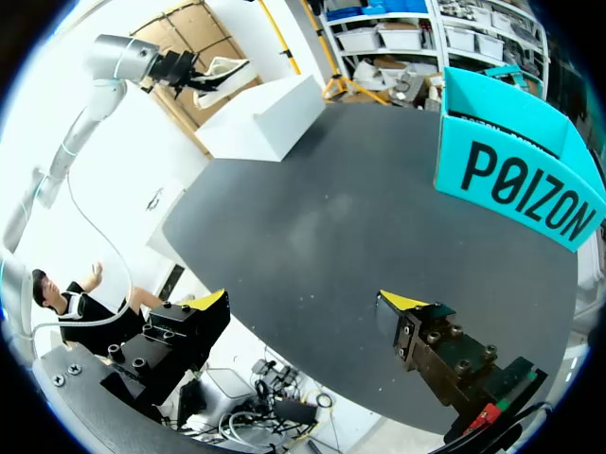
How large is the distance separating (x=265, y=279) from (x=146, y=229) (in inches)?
47.51

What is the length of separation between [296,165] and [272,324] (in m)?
0.366

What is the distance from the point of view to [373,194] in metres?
0.354

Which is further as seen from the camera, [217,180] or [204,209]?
[217,180]

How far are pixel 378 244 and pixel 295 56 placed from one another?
240.8 cm

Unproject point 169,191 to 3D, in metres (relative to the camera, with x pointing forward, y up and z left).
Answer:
(1.135, 0.229, 0.933)

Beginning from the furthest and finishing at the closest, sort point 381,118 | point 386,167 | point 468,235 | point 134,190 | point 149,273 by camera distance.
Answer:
point 149,273 → point 134,190 → point 381,118 → point 386,167 → point 468,235

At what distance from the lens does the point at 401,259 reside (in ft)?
0.900

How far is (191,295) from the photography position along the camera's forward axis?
1.356 metres

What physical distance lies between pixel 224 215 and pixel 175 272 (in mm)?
1476

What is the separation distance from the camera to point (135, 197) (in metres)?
1.087

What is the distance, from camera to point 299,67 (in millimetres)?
1821

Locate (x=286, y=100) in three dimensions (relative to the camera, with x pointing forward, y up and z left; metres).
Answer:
(0.458, 0.330, 0.049)

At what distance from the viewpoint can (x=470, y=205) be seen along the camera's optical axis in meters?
0.262

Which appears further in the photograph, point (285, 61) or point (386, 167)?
point (285, 61)

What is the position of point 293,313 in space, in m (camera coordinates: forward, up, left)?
(0.293, -0.139, 0.019)

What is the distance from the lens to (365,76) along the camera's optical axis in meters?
1.918

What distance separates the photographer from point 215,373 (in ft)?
2.377

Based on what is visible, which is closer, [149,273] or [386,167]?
[386,167]

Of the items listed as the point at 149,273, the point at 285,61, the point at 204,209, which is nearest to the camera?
the point at 204,209

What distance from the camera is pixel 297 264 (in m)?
0.337

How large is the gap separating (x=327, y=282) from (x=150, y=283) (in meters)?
1.821

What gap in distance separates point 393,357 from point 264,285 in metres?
0.243
